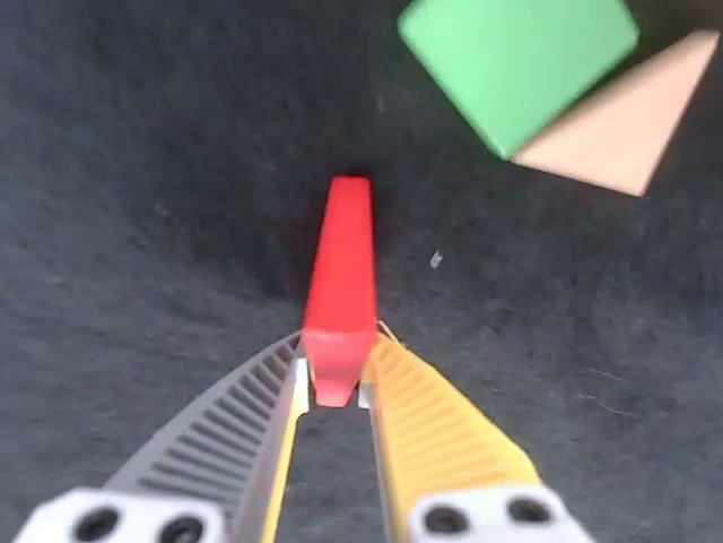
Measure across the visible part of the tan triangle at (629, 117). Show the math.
Actual span ≈ 2.2 cm
Endpoints: (606, 85), (660, 161)
Apparent span = √((660 − 606)² + (161 − 85)²) = 93 px
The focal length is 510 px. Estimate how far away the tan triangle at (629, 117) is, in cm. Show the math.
Distance from the camera = focal length × actual span / apparent span = 510 × 2.2 / 93 = 12.1 cm
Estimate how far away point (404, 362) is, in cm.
11.2
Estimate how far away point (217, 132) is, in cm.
10.9
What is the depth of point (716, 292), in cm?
14.4
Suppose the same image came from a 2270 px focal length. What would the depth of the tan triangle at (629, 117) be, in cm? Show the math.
Distance from the camera = focal length × actual span / apparent span = 2270 × 2.2 / 93 = 53.7 cm
